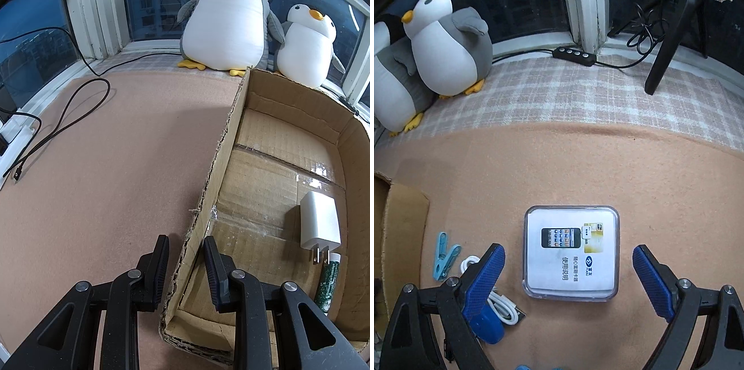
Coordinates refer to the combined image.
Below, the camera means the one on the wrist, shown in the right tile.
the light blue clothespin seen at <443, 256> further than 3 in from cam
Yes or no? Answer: Yes.
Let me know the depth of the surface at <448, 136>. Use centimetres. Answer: Roughly 20.9 cm.
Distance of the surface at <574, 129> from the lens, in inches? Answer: Roughly 6.8 in.
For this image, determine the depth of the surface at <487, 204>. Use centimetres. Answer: Roughly 16.4 cm.
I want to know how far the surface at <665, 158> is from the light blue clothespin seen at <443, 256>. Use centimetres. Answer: Roughly 25.2 cm.
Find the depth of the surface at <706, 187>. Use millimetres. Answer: Roughly 131 mm.
